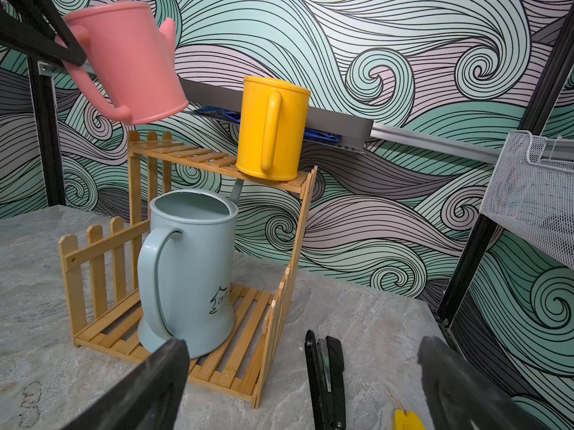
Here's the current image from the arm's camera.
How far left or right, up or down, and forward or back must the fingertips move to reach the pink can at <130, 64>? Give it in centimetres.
Left 20 cm, up 11 cm, forward 26 cm.
